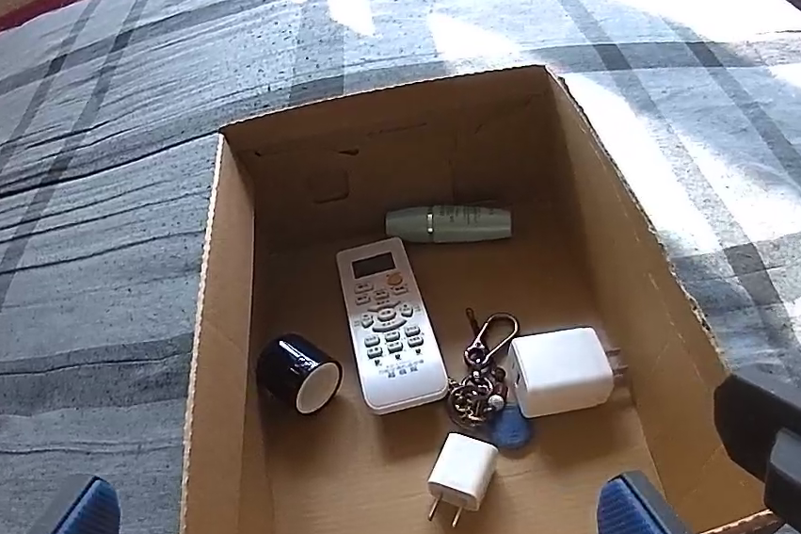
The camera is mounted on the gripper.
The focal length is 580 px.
Which direction on screen, down or up, brings the small white charger at 459,478 to the white remote at 402,373?

Up

Is the white remote at 402,373 wider than a width of 0.08 metres?

No

